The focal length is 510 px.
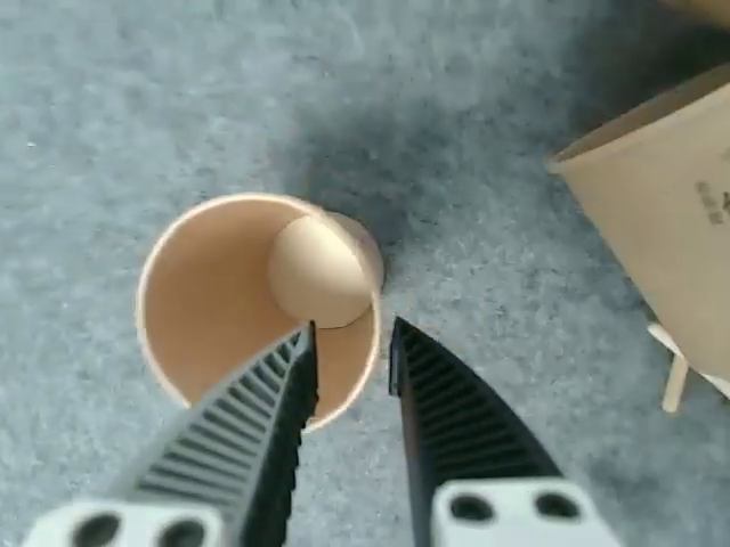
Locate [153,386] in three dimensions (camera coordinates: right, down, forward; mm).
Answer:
(-99, 53, 245)

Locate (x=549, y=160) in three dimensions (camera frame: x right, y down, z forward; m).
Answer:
(0.071, -0.045, 0.199)

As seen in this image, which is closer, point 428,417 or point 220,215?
point 428,417

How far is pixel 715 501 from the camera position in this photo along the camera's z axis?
0.713ft

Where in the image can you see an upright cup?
(229, 296)

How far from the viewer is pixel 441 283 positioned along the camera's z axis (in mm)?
212

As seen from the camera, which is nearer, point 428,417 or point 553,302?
point 428,417

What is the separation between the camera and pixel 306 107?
0.691 feet

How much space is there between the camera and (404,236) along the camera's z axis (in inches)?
8.33

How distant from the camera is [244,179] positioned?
0.219 meters

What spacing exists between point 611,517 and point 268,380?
7.64 inches

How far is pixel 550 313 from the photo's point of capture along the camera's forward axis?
0.680 ft

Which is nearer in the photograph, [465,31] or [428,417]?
[428,417]

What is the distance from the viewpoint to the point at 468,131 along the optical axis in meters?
0.201

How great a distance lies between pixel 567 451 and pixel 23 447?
265 millimetres

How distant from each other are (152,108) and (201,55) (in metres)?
0.031

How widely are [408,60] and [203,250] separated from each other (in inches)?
4.23

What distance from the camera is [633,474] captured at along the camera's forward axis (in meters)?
0.218
